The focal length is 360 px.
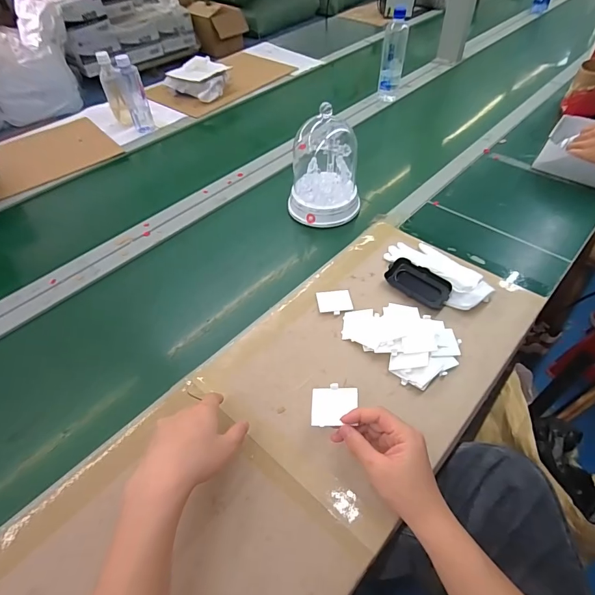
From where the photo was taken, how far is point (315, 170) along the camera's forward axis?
0.788 m

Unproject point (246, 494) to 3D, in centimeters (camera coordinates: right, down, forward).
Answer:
(-6.2, 24.0, 42.5)

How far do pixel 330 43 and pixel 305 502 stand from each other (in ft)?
6.609

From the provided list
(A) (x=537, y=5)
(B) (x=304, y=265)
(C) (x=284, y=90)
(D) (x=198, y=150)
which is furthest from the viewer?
(A) (x=537, y=5)

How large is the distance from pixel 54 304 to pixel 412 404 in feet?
2.085

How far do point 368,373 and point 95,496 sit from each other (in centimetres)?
38.6

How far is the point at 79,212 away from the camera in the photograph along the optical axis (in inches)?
37.01

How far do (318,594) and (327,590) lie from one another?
0.010 metres

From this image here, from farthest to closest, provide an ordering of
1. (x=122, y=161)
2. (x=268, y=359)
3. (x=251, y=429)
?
(x=122, y=161)
(x=268, y=359)
(x=251, y=429)

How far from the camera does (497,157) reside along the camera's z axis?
91.6 centimetres

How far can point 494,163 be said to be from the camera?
2.961 ft

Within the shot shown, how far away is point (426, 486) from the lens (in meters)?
0.373

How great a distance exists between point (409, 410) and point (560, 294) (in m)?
0.917

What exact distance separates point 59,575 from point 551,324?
4.610 ft

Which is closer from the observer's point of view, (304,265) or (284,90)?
(304,265)

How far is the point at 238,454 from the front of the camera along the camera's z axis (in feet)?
1.493

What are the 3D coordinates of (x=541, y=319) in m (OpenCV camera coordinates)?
(0.811, 0.077, 1.200)

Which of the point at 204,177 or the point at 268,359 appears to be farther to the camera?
the point at 204,177

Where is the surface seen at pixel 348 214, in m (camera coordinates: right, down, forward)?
(0.110, -0.172, 0.785)

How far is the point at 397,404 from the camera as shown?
0.490m

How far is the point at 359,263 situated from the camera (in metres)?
0.697

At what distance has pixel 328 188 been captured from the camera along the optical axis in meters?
0.783

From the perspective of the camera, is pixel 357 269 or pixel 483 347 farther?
pixel 357 269
